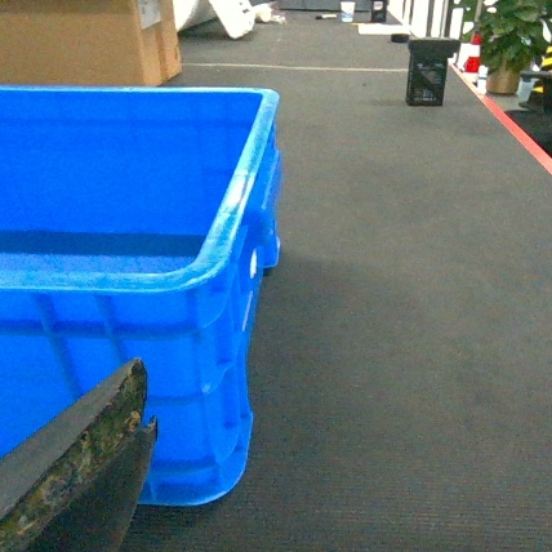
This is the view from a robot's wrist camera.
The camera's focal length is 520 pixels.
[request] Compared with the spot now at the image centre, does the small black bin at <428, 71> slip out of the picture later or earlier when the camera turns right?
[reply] Later.
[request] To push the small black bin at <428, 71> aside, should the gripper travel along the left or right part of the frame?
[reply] Right.
